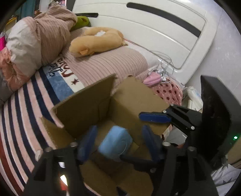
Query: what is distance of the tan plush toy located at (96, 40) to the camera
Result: About 343 mm.
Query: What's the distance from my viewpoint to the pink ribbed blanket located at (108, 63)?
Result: About 333 mm.
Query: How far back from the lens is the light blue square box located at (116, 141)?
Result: About 196 mm.
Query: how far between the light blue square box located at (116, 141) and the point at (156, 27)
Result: About 632 mm.
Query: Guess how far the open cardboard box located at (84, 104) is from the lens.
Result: About 161 mm.
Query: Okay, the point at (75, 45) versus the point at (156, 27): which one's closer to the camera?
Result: The point at (75, 45).
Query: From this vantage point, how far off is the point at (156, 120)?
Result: About 157 mm.
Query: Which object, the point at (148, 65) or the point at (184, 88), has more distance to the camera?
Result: The point at (184, 88).
